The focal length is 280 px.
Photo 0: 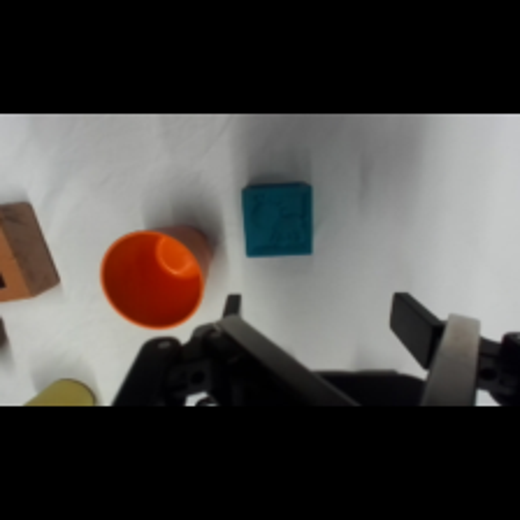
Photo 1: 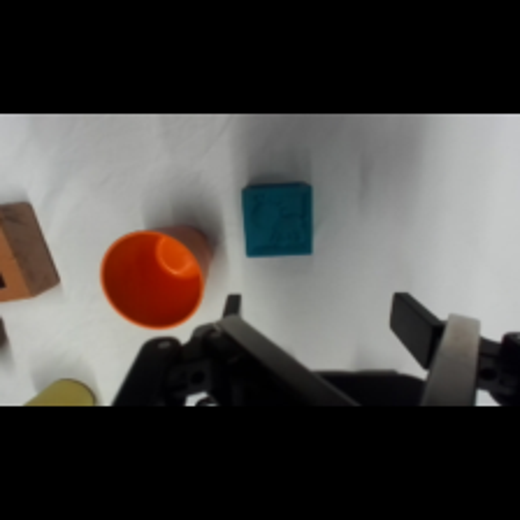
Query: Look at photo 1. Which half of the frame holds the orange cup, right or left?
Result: left
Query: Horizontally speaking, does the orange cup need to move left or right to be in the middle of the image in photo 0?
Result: right
